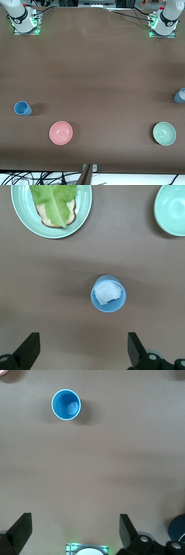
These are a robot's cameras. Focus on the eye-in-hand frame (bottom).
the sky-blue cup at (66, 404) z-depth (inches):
19.3
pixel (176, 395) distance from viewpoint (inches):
19.3
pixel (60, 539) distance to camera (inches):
26.4
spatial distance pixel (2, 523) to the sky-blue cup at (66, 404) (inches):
22.8
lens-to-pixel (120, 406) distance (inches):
19.6
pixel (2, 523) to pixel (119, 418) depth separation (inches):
5.2
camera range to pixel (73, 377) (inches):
18.5
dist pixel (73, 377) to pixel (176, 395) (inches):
13.2
